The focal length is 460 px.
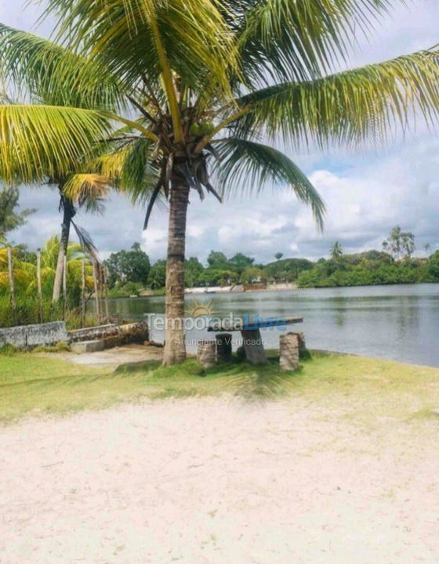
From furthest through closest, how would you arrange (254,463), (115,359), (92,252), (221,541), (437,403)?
(92,252) → (115,359) → (437,403) → (254,463) → (221,541)

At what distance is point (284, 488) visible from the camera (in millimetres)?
3086

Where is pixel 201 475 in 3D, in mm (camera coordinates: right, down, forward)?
(-133, 1401, 3334)

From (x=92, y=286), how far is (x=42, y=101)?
9.59 metres

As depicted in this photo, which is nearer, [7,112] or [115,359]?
[7,112]

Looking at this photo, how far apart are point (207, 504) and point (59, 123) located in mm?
4511

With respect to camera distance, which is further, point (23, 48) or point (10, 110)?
point (23, 48)

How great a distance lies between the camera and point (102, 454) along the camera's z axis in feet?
12.5

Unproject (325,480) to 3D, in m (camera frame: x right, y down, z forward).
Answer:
(0.73, 1.37, 3.19)

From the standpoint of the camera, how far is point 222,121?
7043 millimetres

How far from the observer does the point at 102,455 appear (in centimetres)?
380

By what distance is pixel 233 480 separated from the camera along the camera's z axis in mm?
3238

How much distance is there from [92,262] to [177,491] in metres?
10.9

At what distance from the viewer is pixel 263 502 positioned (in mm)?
2896

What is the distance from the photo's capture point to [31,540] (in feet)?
8.27

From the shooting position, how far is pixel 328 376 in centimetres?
645

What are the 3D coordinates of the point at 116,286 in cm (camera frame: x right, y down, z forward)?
(-1772, 74, 7938)

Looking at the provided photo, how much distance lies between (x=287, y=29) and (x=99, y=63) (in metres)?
2.32

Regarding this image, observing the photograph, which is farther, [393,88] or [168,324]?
[168,324]

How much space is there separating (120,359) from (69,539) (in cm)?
701

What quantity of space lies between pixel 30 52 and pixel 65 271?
20.0 ft

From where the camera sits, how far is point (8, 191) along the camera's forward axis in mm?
20344

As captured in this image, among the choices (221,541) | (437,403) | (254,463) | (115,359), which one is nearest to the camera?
(221,541)
